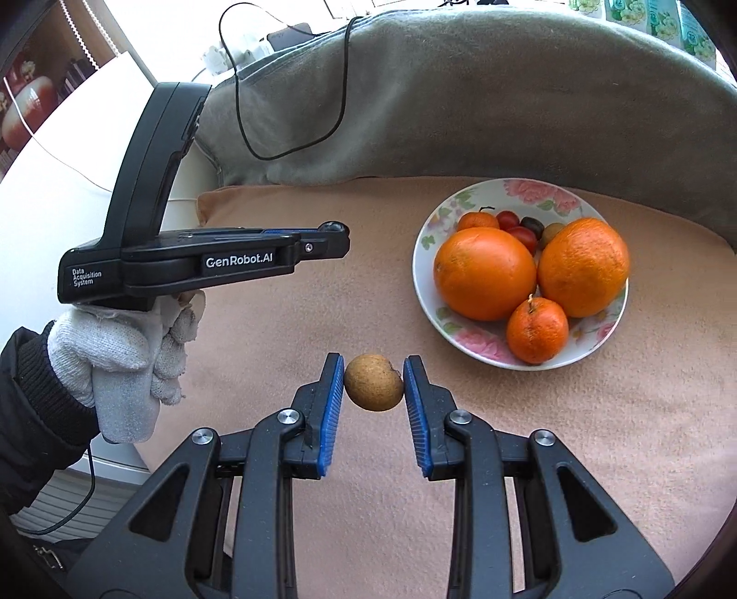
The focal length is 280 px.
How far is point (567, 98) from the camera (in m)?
0.138
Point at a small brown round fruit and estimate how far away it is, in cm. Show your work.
Position in the image: (374, 382)
Endpoints: (352, 402), (393, 366)
Size in pixels = sqrt((393 - 352)**2 + (402 - 366)**2) = 55 px
Actual size ~ 2.2 cm
Distance from the camera = focal length * actual size / size in pixels = 280 * 2.2 / 55 = 11.2 cm
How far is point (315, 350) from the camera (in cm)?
24.2
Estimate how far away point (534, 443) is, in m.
0.062
